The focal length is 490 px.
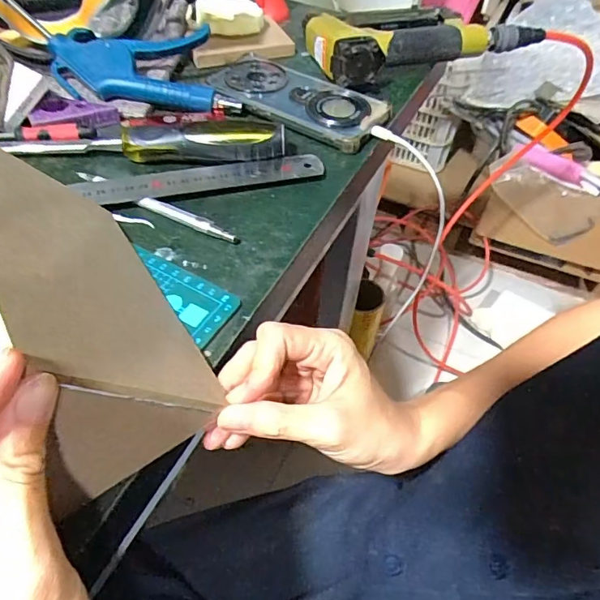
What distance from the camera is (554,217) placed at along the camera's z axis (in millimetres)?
1043

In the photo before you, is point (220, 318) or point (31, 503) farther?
point (220, 318)

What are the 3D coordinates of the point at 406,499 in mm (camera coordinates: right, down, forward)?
(72, 134, 329)

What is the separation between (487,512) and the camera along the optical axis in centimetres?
28.9

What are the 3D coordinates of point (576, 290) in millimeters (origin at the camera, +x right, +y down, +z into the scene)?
(724, -24, 1286)

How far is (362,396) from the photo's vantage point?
0.916 ft

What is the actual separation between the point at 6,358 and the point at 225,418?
12.4 centimetres

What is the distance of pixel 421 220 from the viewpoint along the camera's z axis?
1328 millimetres

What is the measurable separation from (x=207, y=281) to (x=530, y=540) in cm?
23.8

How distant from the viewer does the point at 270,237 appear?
350mm

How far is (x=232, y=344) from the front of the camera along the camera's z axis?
0.290 meters

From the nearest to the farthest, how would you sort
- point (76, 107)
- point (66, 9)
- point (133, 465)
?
point (133, 465) → point (76, 107) → point (66, 9)

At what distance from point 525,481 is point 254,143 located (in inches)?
11.82

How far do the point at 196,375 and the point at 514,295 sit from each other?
1.148 meters

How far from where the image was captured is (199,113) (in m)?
0.431

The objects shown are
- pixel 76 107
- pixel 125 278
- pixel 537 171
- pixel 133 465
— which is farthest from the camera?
pixel 537 171

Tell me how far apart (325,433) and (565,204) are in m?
0.972

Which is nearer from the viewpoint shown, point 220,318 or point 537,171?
point 220,318

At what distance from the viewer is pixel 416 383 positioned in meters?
1.184

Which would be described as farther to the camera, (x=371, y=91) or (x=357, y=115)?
(x=371, y=91)

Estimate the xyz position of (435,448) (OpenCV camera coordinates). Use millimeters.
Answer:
(84, 93, 305)

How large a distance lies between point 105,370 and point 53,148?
277 mm

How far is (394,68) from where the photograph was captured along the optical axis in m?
0.493
